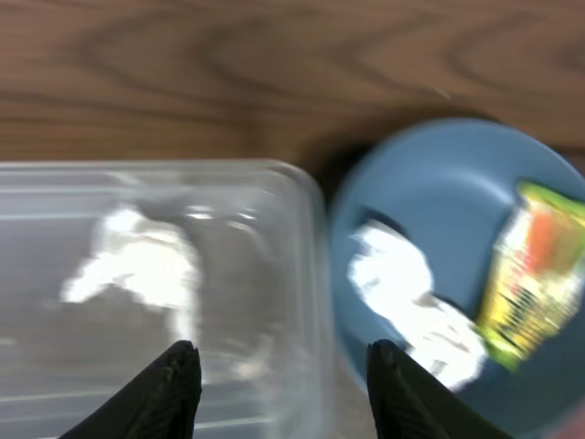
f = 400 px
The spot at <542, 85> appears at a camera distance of 13.2 inches.
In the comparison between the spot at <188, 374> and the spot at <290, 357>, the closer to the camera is the spot at <188, 374>.
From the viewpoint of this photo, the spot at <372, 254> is 10.6 inches away.
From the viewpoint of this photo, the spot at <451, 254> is 11.8 inches away.
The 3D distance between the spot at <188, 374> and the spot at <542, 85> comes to 14.6 inches.
